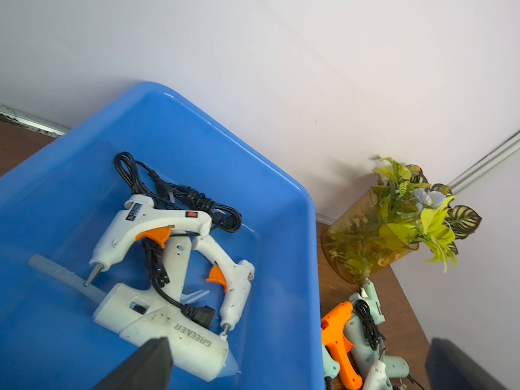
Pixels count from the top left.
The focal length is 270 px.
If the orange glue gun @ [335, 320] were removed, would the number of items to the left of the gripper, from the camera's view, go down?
no

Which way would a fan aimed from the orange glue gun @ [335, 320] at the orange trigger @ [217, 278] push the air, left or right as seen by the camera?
left

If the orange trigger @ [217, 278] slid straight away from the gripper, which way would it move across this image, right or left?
left

